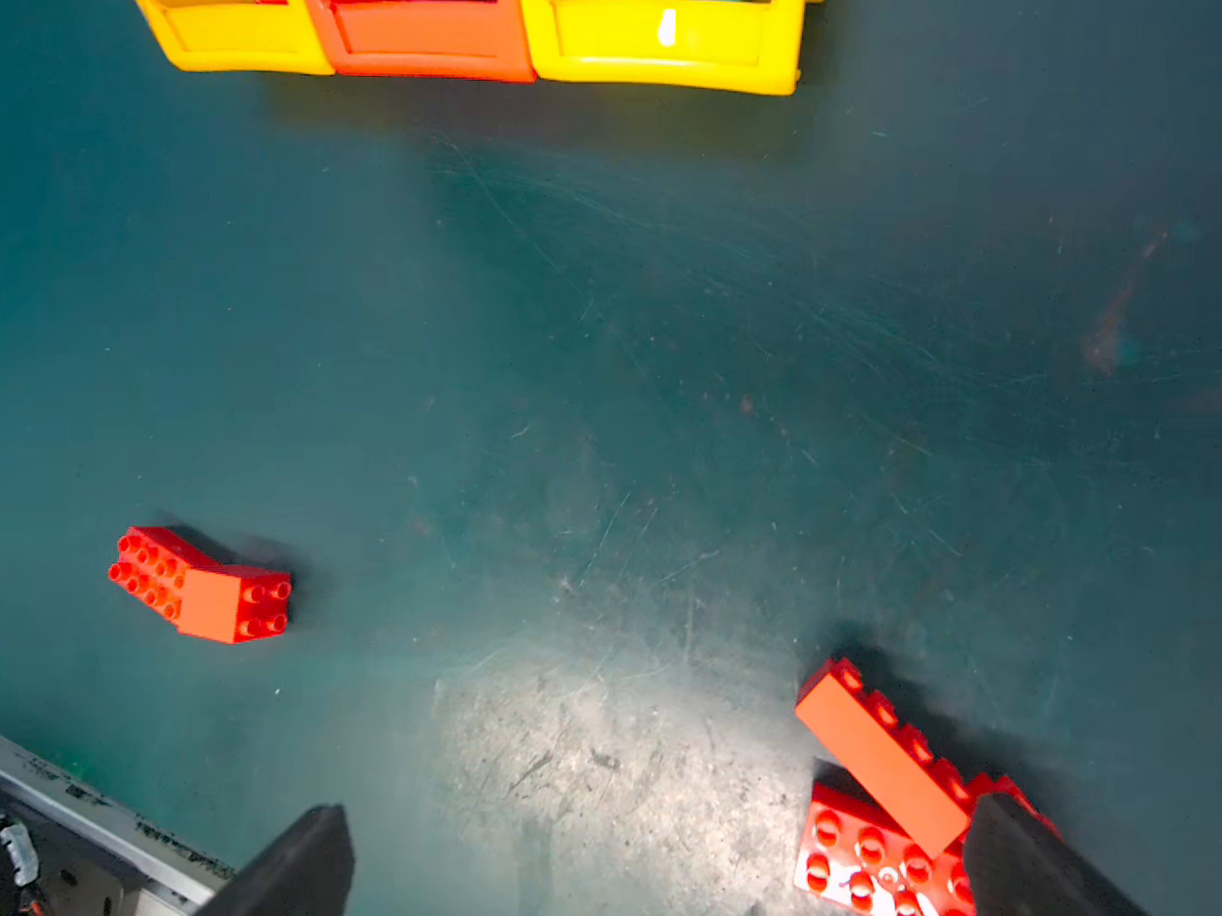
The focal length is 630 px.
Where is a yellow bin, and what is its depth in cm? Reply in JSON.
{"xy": [721, 45], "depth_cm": 25.4}
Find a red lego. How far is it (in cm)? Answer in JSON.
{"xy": [864, 865], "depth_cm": 23.2}
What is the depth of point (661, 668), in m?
0.279
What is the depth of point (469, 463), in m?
0.314
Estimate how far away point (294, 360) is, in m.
0.350
